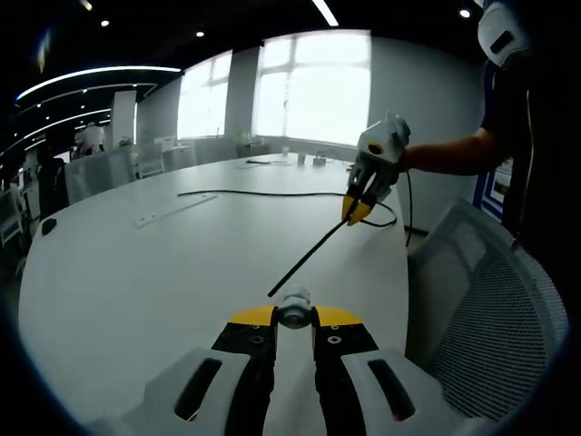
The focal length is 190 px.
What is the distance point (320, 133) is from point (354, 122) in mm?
505

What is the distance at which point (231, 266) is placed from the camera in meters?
0.296

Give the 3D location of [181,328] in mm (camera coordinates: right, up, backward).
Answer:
(-135, -130, -174)

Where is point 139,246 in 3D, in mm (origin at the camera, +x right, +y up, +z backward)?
(-319, -55, -299)

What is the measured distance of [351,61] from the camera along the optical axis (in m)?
1.793

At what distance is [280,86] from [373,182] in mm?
2857

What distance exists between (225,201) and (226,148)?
3010mm

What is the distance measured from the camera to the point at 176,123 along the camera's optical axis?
365.0 centimetres

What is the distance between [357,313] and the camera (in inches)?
8.93

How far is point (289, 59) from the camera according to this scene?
7.012ft

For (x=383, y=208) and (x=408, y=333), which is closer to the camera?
(x=408, y=333)

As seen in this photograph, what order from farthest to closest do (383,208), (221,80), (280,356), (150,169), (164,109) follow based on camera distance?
1. (164,109)
2. (221,80)
3. (150,169)
4. (383,208)
5. (280,356)

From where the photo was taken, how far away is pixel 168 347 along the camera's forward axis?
0.477 feet

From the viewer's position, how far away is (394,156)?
0.264 meters

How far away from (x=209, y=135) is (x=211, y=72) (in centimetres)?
143.6

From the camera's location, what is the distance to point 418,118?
1.672 metres

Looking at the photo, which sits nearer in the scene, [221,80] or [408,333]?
[408,333]

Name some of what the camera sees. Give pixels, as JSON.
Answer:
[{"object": "cable gland", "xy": [295, 308]}]
